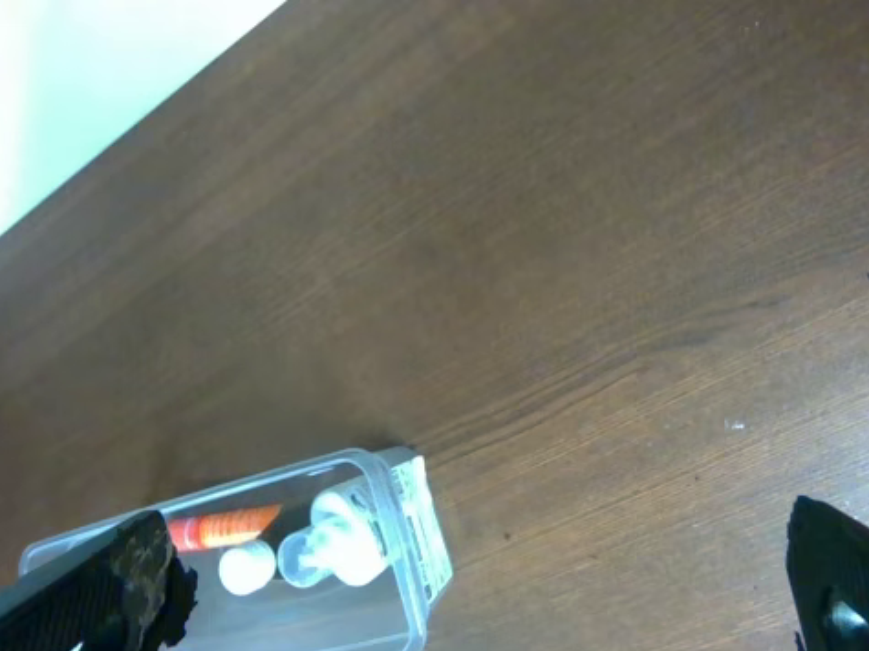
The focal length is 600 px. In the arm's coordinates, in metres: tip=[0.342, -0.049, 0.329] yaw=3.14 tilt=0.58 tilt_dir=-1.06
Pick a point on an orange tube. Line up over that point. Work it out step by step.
Orange tube: at (227, 529)
Where the gripper would land: (604, 408)
Offset right in the picture ~ -0.291 m
Offset up in the picture ~ -0.102 m
Picture right, in the arm's axes = (cos(yaw), sin(yaw)) = (cos(3.14), sin(3.14)) = (-1.000, 0.002)
Picture up, in the arm's axes = (-sin(yaw), cos(yaw)) = (-0.002, -1.000)
Move = offset right * picture right + offset up * picture up = -0.291 * (-1.000, 0.002) + (-0.102) * (-0.002, -1.000) = (0.291, 0.101) m
Target = tip + move = (0.342, -0.049) + (0.291, 0.101) = (0.633, 0.052) m
Distance to move = sqrt(0.291**2 + 0.101**2) = 0.308 m
Lined up to begin with (within 0.02 m)? 0.308 >= 0.02, so no
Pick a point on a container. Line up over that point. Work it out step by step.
Container: at (333, 618)
Where the gripper would land: (604, 408)
Offset right in the picture ~ -0.214 m
Offset up in the picture ~ -0.176 m
Picture right, in the arm's axes = (cos(yaw), sin(yaw)) = (cos(3.14), sin(3.14)) = (-1.000, 0.002)
Picture up, in the arm's axes = (-sin(yaw), cos(yaw)) = (-0.002, -1.000)
Move = offset right * picture right + offset up * picture up = -0.214 * (-1.000, 0.002) + (-0.176) * (-0.002, -1.000) = (0.214, 0.176) m
Target = tip + move = (0.342, -0.049) + (0.214, 0.176) = (0.556, 0.127) m
Distance to move = sqrt(0.214**2 + 0.176**2) = 0.277 m
Lined up to begin with (within 0.02 m)? 0.277 >= 0.02, so no
